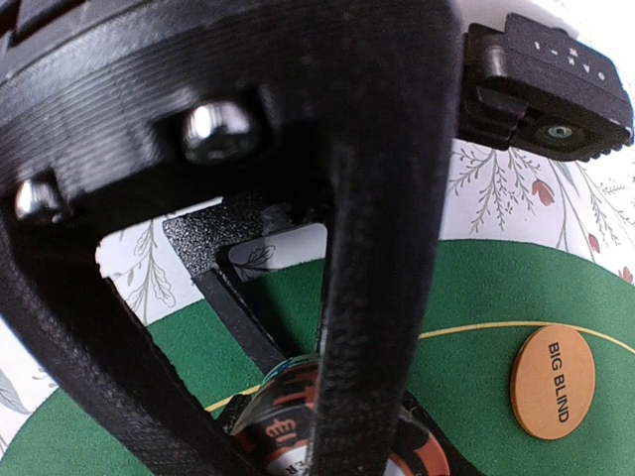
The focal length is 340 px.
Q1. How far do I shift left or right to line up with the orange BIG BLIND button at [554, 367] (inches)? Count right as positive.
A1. +3.7

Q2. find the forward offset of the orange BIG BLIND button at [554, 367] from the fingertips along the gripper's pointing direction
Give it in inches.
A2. 0.5

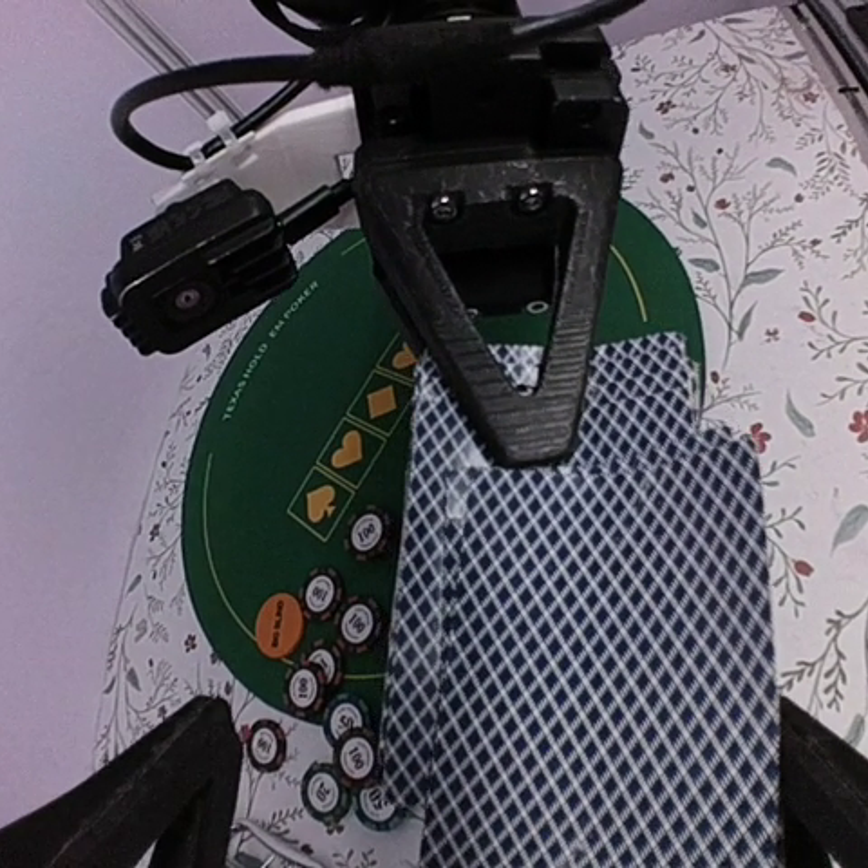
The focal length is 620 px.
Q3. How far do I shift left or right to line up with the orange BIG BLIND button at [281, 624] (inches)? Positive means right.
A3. -5.9

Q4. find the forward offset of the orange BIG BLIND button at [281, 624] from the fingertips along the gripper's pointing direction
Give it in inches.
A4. 9.8

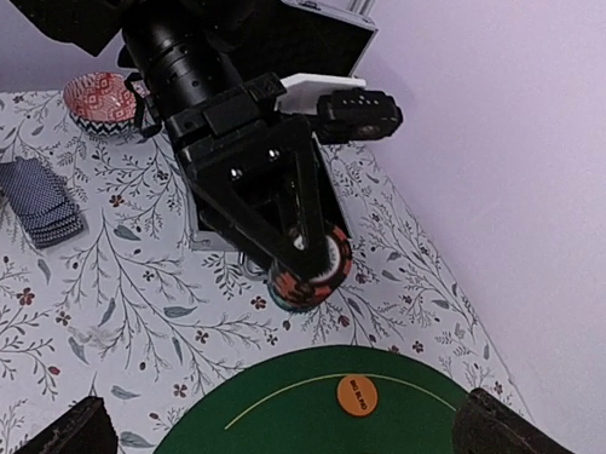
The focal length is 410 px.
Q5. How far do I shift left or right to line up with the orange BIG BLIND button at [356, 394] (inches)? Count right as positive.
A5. +3.2

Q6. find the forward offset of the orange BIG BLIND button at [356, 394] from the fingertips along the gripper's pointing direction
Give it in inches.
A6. 8.7

